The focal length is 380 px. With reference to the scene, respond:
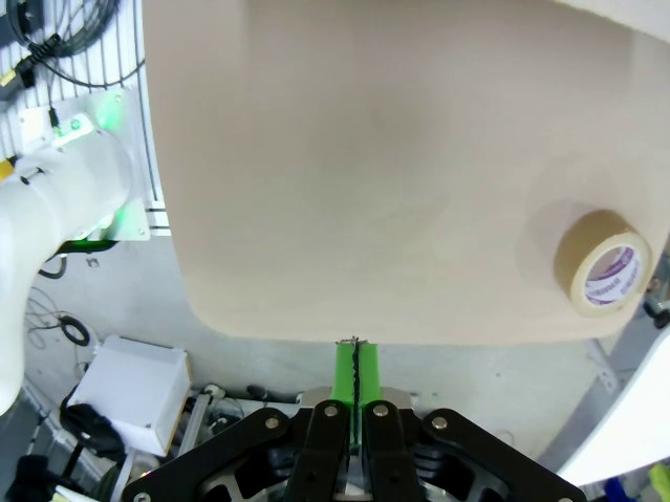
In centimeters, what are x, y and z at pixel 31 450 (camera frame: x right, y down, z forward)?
(-250.6, 161.5, 208.5)

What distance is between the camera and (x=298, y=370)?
177.8 centimetres

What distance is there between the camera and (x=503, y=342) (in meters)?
0.442

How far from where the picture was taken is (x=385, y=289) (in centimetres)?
41.1

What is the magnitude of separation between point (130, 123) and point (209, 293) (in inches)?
10.84

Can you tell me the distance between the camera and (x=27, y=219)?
309 mm

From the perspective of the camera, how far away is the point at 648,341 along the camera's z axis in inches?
61.50

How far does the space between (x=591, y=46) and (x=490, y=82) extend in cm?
11.7

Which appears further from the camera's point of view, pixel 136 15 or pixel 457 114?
pixel 136 15

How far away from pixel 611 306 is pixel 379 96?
13.50 inches

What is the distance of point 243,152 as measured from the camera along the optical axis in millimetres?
339

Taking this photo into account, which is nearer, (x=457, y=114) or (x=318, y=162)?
(x=457, y=114)

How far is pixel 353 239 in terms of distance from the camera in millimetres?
381

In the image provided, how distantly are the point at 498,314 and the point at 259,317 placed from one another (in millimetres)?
285

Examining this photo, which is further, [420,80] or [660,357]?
[660,357]

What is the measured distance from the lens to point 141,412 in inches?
55.26

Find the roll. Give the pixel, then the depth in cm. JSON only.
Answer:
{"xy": [607, 263], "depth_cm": 33.7}

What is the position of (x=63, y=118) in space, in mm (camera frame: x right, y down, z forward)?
(-399, -198, 436)
